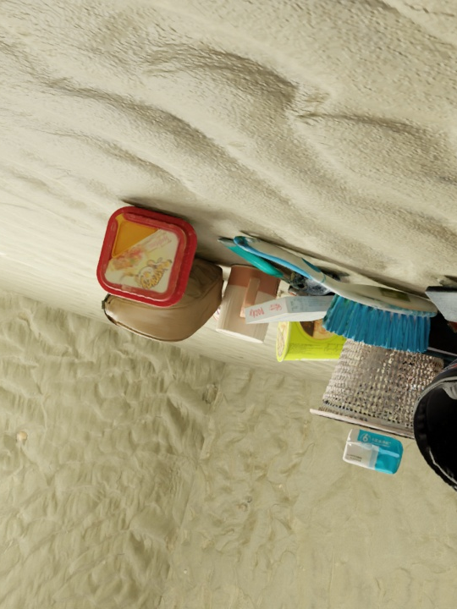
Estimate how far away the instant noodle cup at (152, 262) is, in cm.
103.0
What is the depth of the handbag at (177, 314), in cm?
117.8
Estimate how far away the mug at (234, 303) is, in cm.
120.4
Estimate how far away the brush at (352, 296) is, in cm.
104.9
